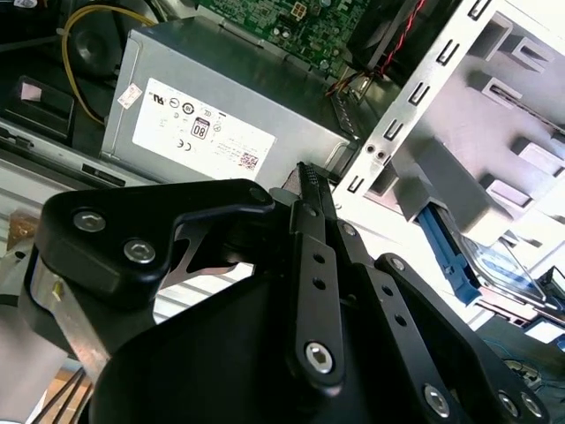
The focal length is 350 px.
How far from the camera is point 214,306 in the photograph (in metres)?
0.07

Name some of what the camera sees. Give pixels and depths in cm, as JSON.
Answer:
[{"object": "disk", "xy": [493, 265], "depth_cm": 30.4}]

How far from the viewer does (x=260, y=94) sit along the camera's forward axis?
0.638 ft

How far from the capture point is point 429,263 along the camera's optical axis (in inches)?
17.92

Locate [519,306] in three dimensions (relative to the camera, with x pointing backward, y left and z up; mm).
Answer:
(-274, -189, -76)

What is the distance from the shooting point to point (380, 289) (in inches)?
3.62

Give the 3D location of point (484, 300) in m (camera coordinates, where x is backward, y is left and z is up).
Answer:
(-0.272, -0.159, -0.071)

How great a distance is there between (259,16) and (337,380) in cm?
30.8

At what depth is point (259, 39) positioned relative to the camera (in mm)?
310

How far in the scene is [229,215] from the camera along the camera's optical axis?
0.10 metres

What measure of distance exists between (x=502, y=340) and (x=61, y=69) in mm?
2068

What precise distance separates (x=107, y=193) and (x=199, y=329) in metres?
0.04

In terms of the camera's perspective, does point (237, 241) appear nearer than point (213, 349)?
No

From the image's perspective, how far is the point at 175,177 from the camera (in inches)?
8.77

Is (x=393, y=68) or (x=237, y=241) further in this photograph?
(x=393, y=68)

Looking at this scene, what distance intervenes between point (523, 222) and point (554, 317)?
6.63 inches

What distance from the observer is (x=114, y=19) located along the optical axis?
310 millimetres

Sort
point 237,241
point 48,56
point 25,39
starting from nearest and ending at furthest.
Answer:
1. point 237,241
2. point 25,39
3. point 48,56
